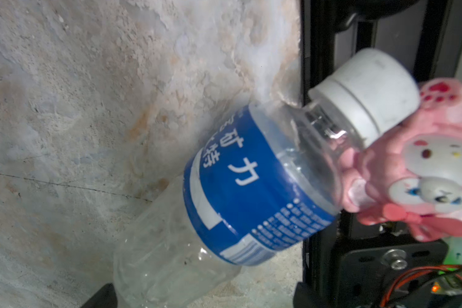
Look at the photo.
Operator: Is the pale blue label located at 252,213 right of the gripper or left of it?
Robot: Should be right.
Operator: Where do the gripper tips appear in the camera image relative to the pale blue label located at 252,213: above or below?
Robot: In the camera image, the gripper tips are below the pale blue label located at 252,213.
